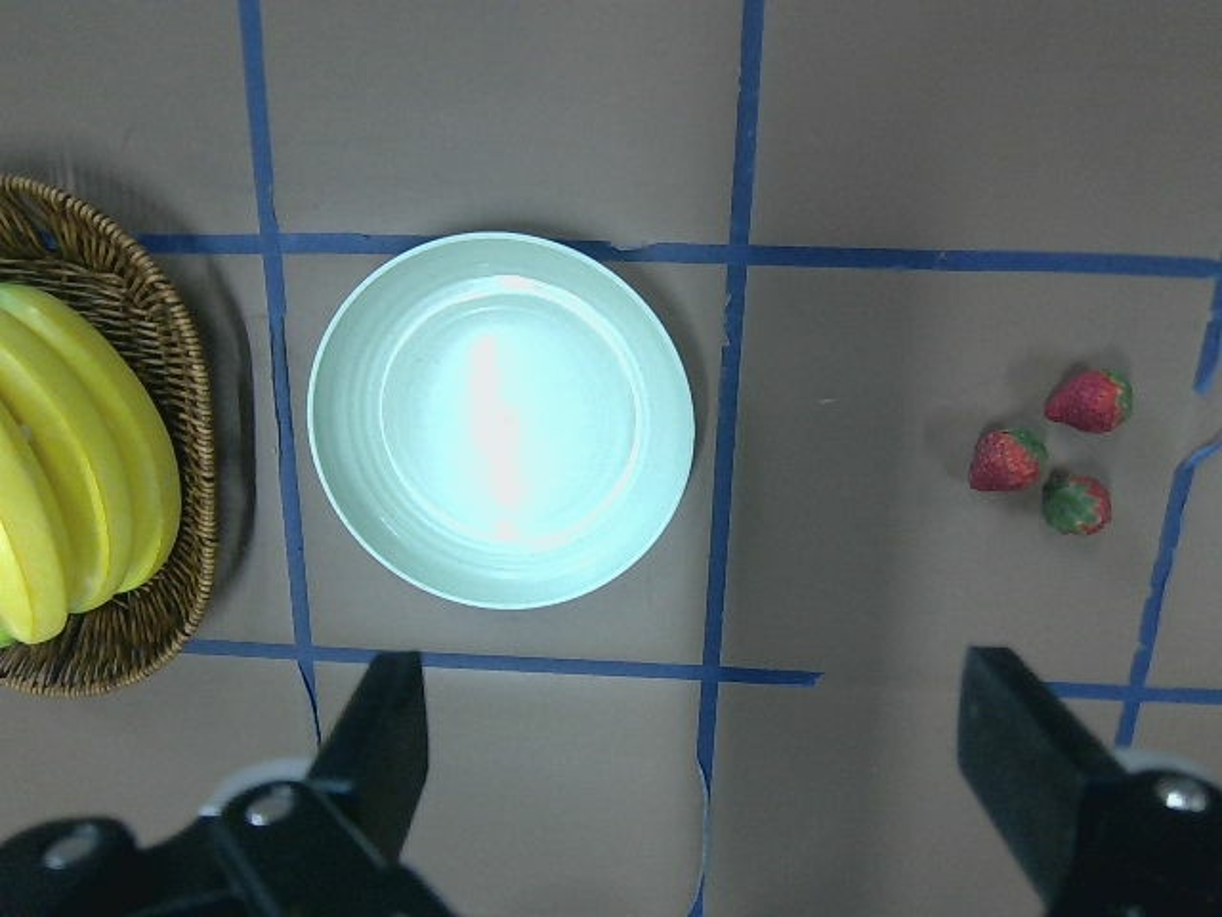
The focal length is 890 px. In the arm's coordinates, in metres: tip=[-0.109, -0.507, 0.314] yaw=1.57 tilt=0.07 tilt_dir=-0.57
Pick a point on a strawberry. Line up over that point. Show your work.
Strawberry: at (1093, 402)
Where the gripper would land: (685, 376)
Error right in the picture ≈ 0.195 m
Error up in the picture ≈ -0.013 m
Picture right, in the arm's axes = (cos(yaw), sin(yaw)) = (cos(1.57), sin(1.57)) = (0.001, 1.000)
Picture up, in the arm's axes = (-sin(yaw), cos(yaw)) = (-1.000, 0.001)
Move = error right × picture right + error up × picture up = 0.195 × (0.001, 1.000) + (-0.013) × (-1.000, 0.001) = (0.013, 0.195) m
New position = tip + move = (-0.109, -0.507) + (0.013, 0.195) = (-0.096, -0.312) m
Length of the move = √(0.013² + 0.195²) = 0.195 m
Already lined up (within 0.02 m)? 0.195 ≥ 0.02, so no
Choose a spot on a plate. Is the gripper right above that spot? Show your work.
Plate: at (503, 425)
Where the gripper would land: (685, 376)
Error right in the picture ≈ -0.096 m
Error up in the picture ≈ -0.028 m
Picture right, in the arm's axes = (cos(yaw), sin(yaw)) = (cos(1.57), sin(1.57)) = (0.001, 1.000)
Picture up, in the arm's axes = (-sin(yaw), cos(yaw)) = (-1.000, 0.001)
Move = error right × picture right + error up × picture up = -0.096 × (0.001, 1.000) + (-0.028) × (-1.000, 0.001) = (0.028, -0.096) m
New position = tip + move = (-0.109, -0.507) + (0.028, -0.096) = (-0.081, -0.603) m
Length of the move = √(0.028² + (-0.096)²) = 0.100 m
Lined up (within 0.02 m)? 0.100 ≥ 0.02, so no
